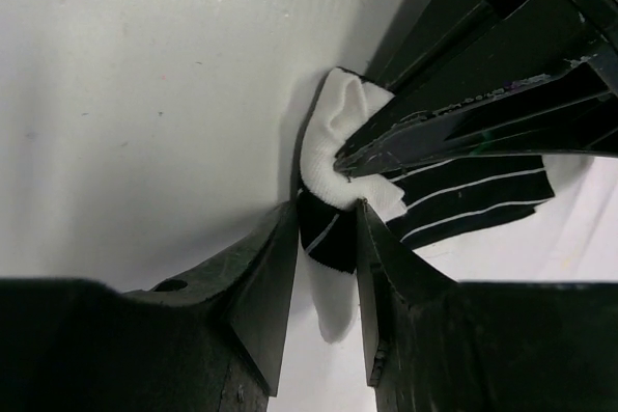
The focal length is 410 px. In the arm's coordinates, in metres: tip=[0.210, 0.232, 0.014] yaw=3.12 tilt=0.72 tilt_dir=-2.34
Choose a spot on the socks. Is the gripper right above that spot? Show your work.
Socks: at (467, 194)
Spot straight below the gripper: (325, 211)
Offset right in the image: about 0.078 m
Offset up in the image: about -0.014 m (as if seen from straight overhead; perspective puts the point's pixel above the landing spot)
Image right, in the arm's axes = (cos(yaw), sin(yaw)) = (cos(3.12), sin(3.12)) = (-1.000, 0.022)
Image up, in the arm's axes = (-sin(yaw), cos(yaw)) = (-0.022, -1.000)
Move = offset right * image right + offset up * image up = 0.078 * (-1.000, 0.022) + (-0.014) * (-0.022, -1.000) = (-0.078, 0.016) m
Target = tip + move = (0.210, 0.232) + (-0.078, 0.016) = (0.132, 0.248) m
Distance to move = sqrt((-0.078)^2 + 0.016^2) = 0.080 m
Lined up (within 0.02 m)? 0.080 >= 0.02, so no
